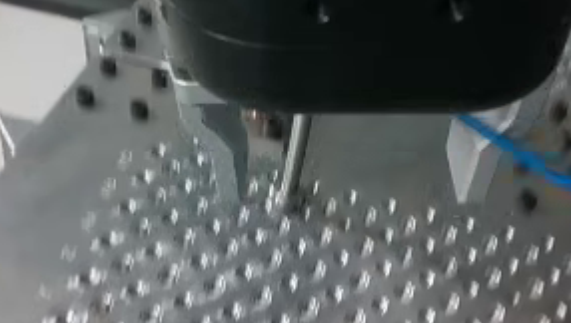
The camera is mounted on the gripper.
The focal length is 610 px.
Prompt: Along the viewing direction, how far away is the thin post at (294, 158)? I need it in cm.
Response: 27.9 centimeters

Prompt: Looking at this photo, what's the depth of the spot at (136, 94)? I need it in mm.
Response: 343 millimeters

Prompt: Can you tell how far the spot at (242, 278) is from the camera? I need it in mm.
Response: 263 millimeters

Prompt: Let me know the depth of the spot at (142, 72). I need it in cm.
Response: 35.8 centimeters

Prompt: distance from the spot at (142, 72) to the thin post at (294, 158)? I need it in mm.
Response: 129 millimeters

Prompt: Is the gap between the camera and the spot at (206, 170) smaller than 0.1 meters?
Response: No

